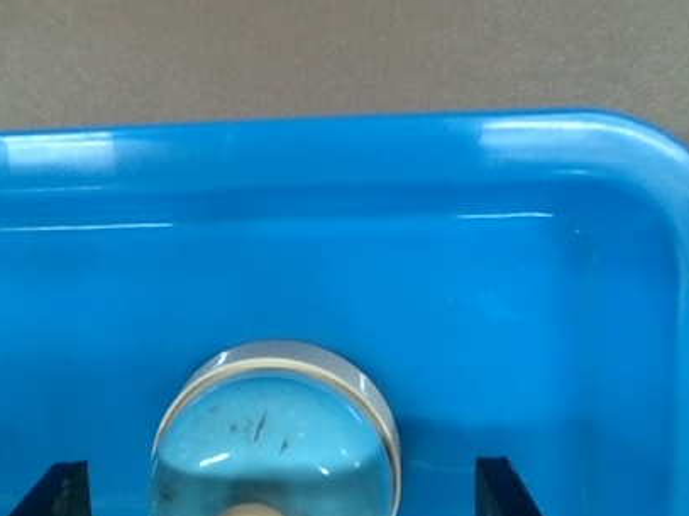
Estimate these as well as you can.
What's the lateral misalignment of the blue tray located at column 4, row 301 relative to the jaws? Roughly is fine.
77 millimeters left
What's the approach distance from the fingertips to the blue tray? Roughly is fine.
19 millimeters
In the wrist cam, what up/down offset separates the end effector's pointing axis from the blue tray? Roughly is fine.
39 millimeters up
